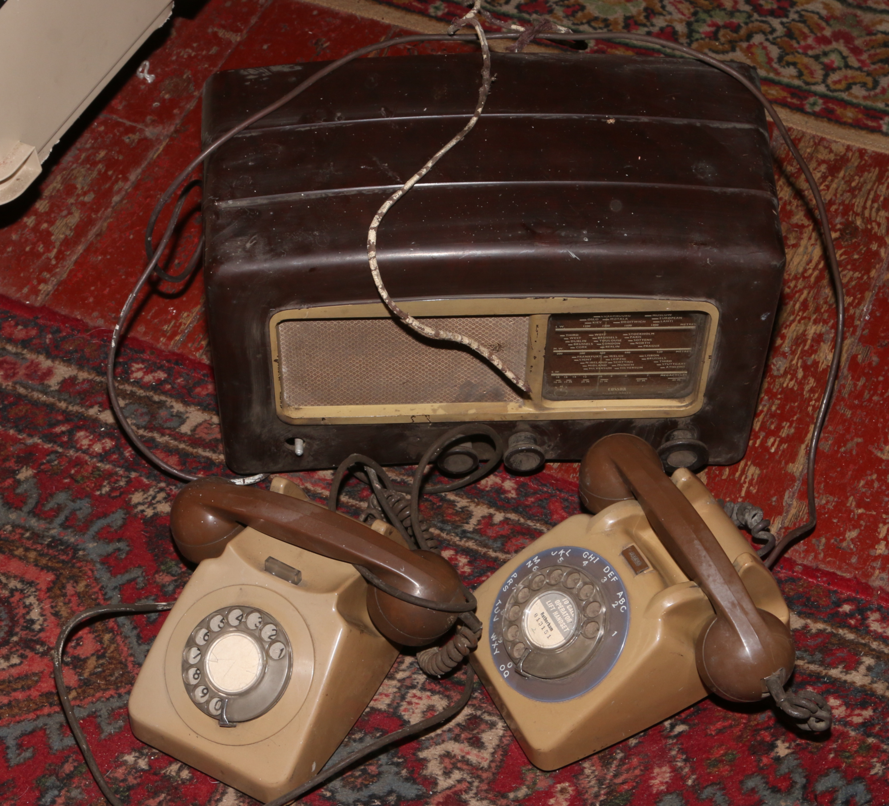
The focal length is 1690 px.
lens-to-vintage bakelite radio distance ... 1.24 meters
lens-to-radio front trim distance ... 1.32 meters
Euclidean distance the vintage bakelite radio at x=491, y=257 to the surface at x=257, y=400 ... 0.23 meters
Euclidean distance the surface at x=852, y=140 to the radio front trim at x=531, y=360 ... 0.52 meters
